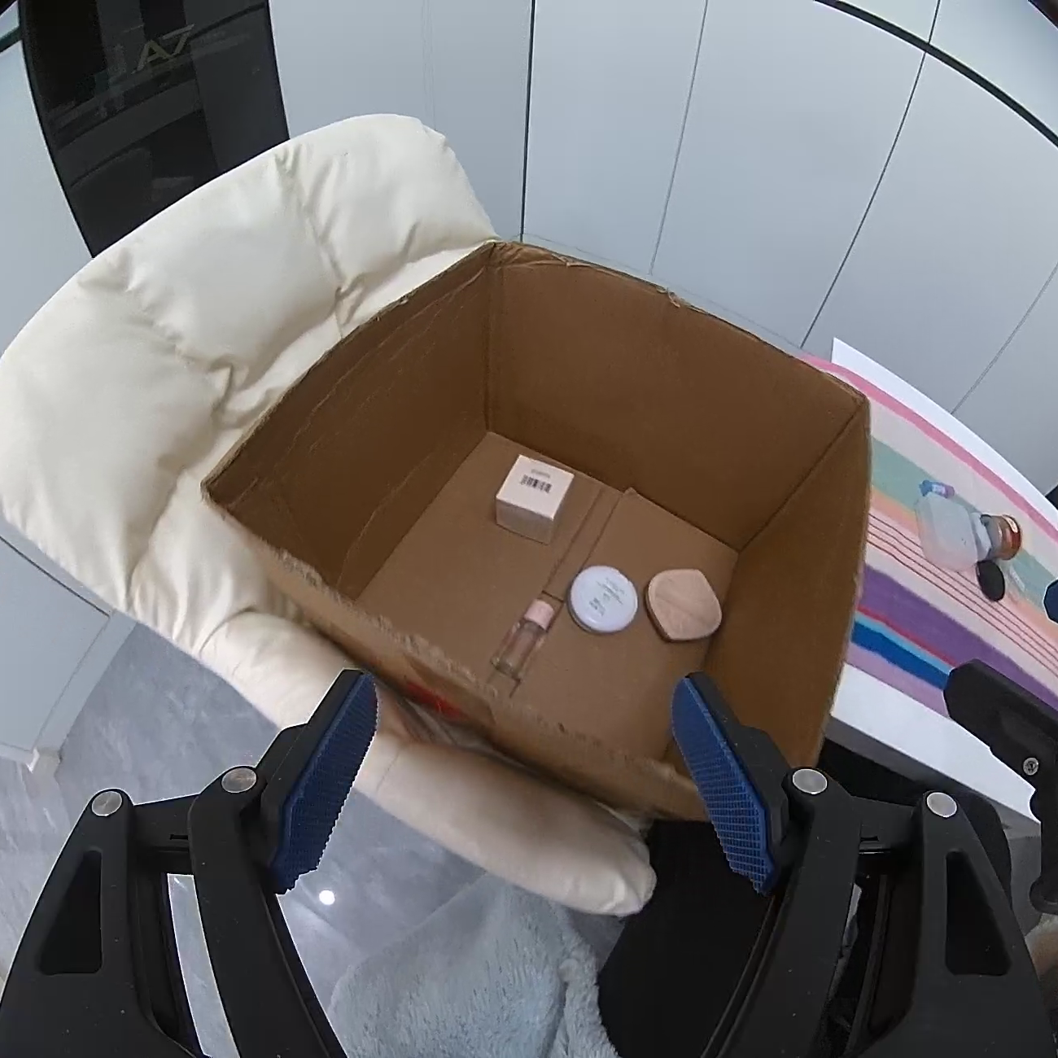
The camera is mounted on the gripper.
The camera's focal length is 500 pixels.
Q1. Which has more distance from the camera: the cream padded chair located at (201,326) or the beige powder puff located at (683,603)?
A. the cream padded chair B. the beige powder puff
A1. B

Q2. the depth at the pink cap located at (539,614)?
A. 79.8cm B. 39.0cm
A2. B

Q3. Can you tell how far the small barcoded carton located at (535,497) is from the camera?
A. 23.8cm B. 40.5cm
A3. B

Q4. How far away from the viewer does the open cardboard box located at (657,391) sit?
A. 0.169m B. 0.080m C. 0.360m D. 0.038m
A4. C

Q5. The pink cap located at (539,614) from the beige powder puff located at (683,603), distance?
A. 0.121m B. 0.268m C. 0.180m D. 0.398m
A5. A

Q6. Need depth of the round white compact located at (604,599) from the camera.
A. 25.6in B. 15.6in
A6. B

